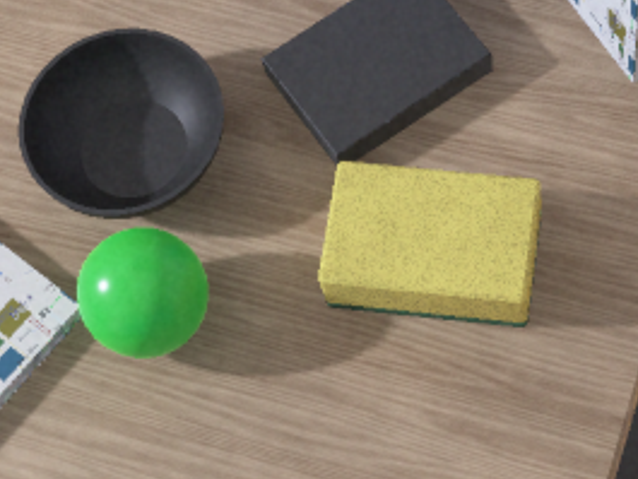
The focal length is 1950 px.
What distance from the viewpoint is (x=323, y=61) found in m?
1.047

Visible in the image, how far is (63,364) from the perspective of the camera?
3.337 feet

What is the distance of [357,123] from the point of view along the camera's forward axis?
1030 millimetres

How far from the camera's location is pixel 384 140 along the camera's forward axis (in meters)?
1.043

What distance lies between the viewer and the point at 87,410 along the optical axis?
1005mm

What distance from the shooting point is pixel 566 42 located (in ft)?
3.467

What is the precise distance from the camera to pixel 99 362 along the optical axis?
3.331 ft

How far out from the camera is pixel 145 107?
106.8 cm

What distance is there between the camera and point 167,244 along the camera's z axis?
973mm
